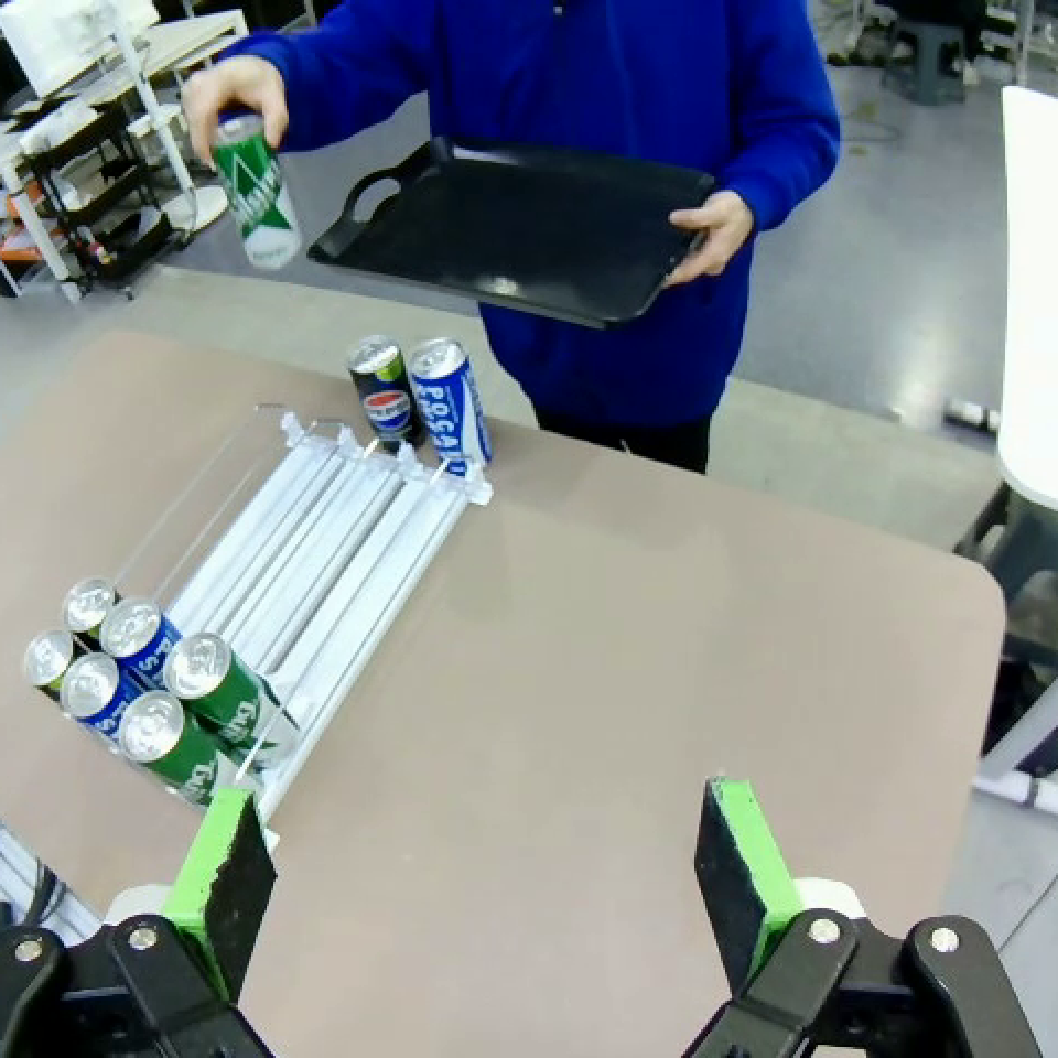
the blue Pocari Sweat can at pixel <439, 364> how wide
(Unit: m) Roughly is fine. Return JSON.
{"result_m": 0.05}
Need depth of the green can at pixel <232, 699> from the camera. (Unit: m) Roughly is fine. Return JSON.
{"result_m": 0.53}
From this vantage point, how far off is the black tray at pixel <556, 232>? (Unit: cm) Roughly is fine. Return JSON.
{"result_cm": 78}
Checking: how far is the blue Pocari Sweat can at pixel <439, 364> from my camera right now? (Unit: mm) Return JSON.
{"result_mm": 675}
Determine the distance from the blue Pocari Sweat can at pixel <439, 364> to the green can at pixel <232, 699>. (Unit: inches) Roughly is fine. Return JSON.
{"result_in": 13}
